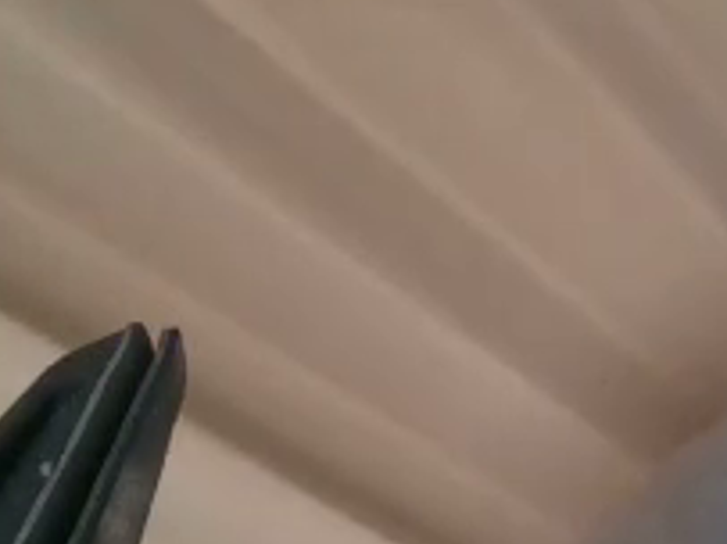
The distance from the camera to the spot at pixel column 710, row 388 is 96.4 centimeters.
The camera sees the spot at pixel column 567, row 41 at a depth of 79.0 centimeters.
Between the spot at pixel column 556, row 230 and the spot at pixel column 16, row 223, the nearer to the camera turns out to be the spot at pixel column 16, row 223.
The 3D distance between the spot at pixel column 556, row 230 and the spot at pixel column 592, row 105 comes to 9.2 centimeters.
